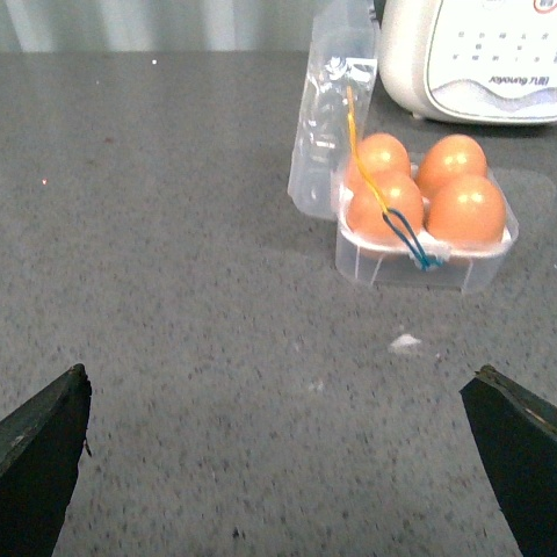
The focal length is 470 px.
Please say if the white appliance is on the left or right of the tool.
right
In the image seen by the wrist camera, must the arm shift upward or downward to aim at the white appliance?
up
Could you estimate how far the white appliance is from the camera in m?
0.378 metres
